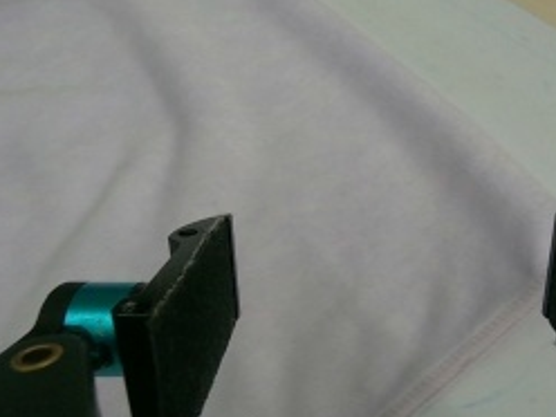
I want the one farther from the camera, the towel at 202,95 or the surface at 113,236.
The towel at 202,95.
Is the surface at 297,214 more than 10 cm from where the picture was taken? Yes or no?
Yes.
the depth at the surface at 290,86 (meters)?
0.252 m.
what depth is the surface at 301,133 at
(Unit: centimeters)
23.5 cm.
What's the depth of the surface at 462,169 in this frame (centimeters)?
21.3 cm.
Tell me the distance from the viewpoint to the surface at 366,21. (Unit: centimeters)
27.8 cm.
